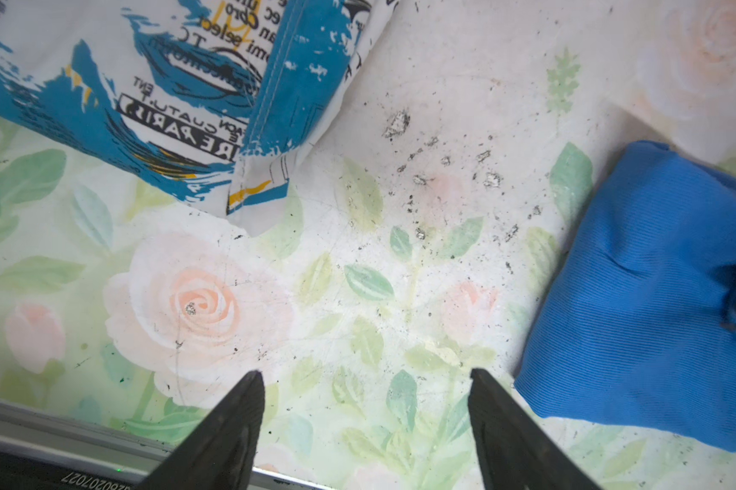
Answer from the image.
Would getting the printed garment at column 147, row 68 to the blue shirt at column 655, row 289 involve moving it closer to the camera or farther from the camera?
Answer: farther
quick one: in the image, would the printed garment at column 147, row 68 go down or up to get to the blue shirt at column 655, row 289?
Answer: down
relative to the blue shirt at column 655, row 289, is the printed garment at column 147, row 68 left or right in the picture?
Answer: left
